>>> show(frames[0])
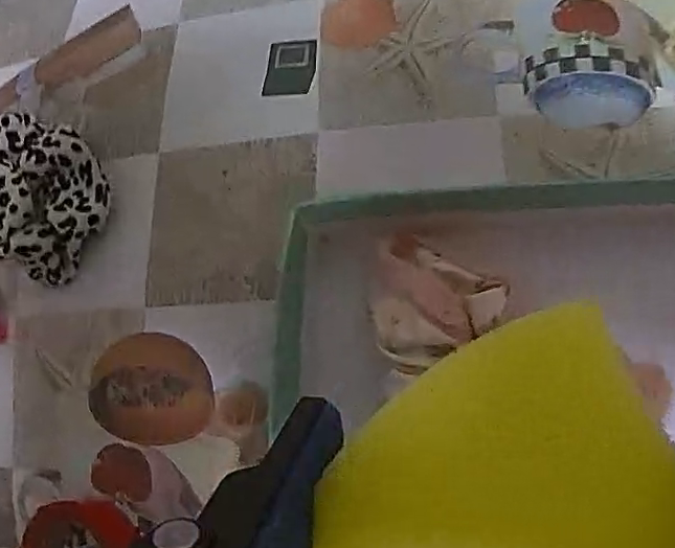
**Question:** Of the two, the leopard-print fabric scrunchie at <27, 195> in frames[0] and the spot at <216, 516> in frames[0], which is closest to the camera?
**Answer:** the spot at <216, 516> in frames[0]

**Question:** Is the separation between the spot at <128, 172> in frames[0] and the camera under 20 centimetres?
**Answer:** no

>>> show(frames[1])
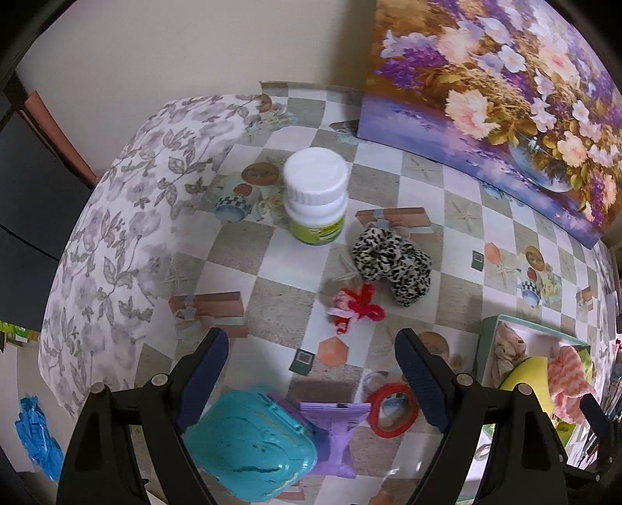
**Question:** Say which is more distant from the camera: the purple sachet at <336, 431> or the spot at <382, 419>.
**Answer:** the spot at <382, 419>

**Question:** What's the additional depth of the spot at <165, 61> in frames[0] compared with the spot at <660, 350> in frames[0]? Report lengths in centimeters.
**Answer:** 8 centimetres

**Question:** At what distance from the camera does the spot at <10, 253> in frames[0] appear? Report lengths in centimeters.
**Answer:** 22 centimetres

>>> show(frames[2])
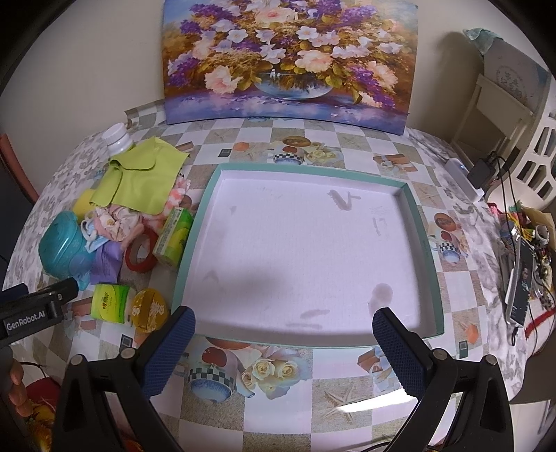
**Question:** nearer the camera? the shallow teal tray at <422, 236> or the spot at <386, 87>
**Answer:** the shallow teal tray at <422, 236>

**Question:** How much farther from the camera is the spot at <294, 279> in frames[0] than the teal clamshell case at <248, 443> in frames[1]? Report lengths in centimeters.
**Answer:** 7 centimetres

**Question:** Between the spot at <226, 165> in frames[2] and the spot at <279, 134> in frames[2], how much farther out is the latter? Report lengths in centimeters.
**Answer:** 9 centimetres

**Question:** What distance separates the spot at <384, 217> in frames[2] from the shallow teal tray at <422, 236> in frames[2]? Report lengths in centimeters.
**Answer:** 7 centimetres

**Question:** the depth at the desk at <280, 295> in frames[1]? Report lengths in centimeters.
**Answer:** 25 centimetres

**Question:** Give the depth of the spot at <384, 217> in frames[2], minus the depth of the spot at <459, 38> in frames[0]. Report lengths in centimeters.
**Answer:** 5 centimetres

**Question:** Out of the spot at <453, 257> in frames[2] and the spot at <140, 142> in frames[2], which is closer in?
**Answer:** the spot at <453, 257> in frames[2]

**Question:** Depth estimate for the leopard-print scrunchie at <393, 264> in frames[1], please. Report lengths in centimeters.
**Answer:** 22 centimetres

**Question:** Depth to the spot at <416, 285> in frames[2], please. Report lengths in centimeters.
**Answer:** 23 centimetres

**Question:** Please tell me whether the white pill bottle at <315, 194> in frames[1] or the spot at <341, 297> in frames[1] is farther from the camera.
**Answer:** the spot at <341, 297> in frames[1]

